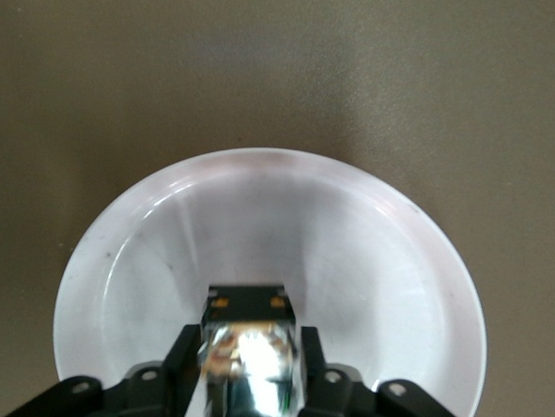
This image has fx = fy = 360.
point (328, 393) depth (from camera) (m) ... 0.107
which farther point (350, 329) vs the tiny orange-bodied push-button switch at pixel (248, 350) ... point (350, 329)
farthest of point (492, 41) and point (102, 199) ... point (102, 199)
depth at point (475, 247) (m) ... 0.157
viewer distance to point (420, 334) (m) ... 0.162
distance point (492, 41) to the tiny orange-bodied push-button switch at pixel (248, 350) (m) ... 0.147
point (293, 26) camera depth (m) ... 0.143
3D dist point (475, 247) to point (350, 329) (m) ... 0.066
